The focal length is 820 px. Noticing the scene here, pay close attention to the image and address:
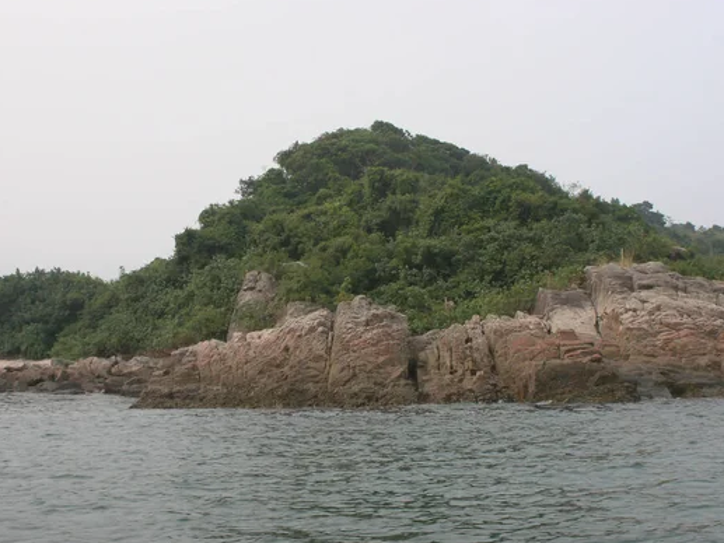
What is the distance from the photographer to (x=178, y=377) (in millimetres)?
25550

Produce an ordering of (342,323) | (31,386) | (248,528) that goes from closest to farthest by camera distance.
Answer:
(248,528) → (342,323) → (31,386)

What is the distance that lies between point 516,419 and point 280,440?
5.52 metres

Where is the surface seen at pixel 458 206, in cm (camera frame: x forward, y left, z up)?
(3860, -454, 306)

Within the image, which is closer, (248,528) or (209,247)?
(248,528)

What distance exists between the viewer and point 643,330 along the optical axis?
23.3m

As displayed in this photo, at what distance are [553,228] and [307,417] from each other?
59.7ft

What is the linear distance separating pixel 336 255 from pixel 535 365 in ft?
50.2

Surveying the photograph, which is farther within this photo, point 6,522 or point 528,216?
point 528,216

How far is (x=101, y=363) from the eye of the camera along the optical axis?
35.4 m

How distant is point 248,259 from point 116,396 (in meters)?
10.8

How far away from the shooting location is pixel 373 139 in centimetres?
5797

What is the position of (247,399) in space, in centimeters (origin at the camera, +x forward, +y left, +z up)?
(2426, 341, -380)

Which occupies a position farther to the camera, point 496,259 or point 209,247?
point 209,247

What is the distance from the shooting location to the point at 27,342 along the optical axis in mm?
46453

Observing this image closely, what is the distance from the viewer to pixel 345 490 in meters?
12.3

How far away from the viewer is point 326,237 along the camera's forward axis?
3895 cm

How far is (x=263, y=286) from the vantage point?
33.6 metres

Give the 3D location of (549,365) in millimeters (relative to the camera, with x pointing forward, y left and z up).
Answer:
(22159, -5057, -2548)

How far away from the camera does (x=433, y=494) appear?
1176 cm

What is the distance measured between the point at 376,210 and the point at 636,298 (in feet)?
64.1

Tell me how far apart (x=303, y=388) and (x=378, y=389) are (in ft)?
7.48

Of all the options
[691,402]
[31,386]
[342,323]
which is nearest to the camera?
[691,402]
